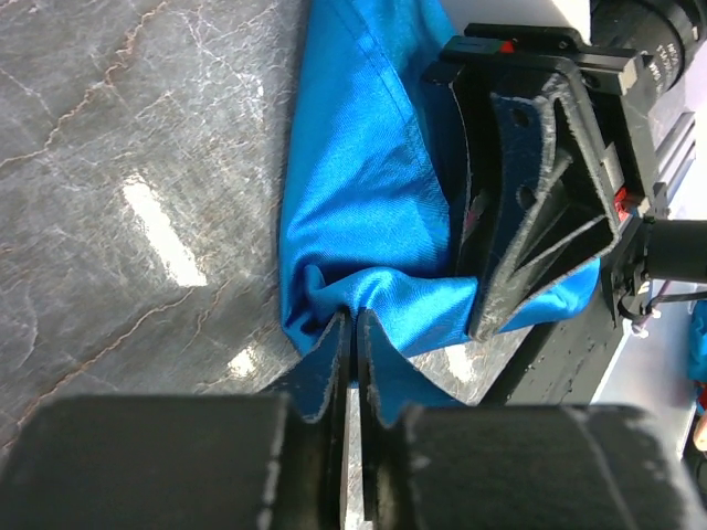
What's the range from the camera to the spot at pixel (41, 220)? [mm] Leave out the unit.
107
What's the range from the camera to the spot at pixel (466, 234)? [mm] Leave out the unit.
199
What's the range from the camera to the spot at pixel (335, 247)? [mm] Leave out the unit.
163
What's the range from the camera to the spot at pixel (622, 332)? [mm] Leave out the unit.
442
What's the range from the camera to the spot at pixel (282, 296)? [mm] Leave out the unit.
156
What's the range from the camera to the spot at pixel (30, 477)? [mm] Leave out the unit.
31
